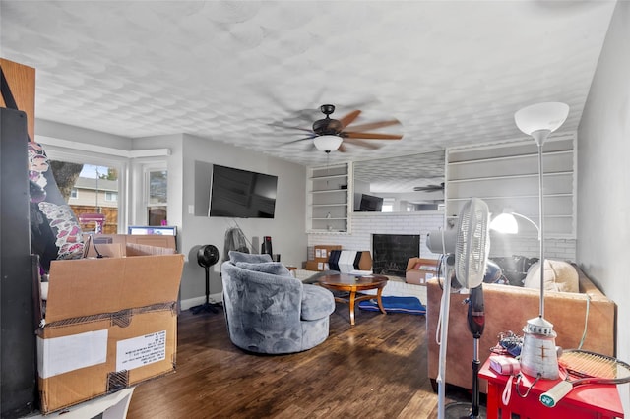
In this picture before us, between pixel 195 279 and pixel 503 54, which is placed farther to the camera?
pixel 195 279

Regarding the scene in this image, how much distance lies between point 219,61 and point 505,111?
9.23ft

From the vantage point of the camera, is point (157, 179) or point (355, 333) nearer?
point (355, 333)

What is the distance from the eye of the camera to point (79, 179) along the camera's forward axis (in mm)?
4195

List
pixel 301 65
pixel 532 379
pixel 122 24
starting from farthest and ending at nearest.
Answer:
pixel 301 65 > pixel 122 24 > pixel 532 379

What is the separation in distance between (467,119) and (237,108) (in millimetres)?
2466

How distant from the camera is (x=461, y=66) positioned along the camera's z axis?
2475mm

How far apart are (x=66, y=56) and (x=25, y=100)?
57.0 inches

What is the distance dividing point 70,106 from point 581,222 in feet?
17.8

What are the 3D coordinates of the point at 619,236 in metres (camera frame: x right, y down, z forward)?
(1.42, 0.13, 1.58)

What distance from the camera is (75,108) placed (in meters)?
3.44

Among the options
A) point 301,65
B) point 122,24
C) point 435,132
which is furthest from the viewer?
point 435,132

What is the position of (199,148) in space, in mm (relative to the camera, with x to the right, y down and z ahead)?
(-1570, -835, 4590)

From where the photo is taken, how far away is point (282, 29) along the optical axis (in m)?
2.02

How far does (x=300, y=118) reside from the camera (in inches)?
144

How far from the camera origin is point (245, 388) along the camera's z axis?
91.7 inches

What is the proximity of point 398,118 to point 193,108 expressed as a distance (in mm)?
2142

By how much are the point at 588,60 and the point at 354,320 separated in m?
3.24

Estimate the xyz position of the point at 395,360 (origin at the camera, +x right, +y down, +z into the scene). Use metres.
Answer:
(0.67, 1.27, 2.84)

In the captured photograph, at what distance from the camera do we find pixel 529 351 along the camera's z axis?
1.31 m

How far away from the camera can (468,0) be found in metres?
1.75

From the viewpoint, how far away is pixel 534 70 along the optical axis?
2527 millimetres

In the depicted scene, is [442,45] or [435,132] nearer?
[442,45]
